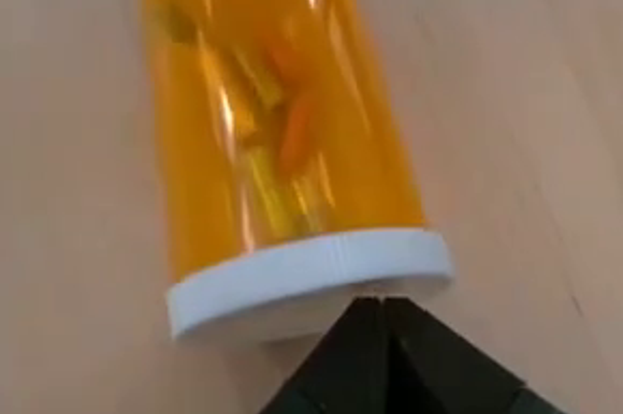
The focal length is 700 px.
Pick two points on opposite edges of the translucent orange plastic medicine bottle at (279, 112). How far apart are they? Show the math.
Actual size ~ 4.0 cm
Endpoints: (160, 155), (380, 77)
Apparent size = sqrt((380 - 160)**2 + (155 - 77)**2) = 233 px
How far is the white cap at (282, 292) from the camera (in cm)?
10.5
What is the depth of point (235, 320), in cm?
10.5
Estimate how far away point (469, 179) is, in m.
0.148
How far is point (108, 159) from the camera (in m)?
0.135
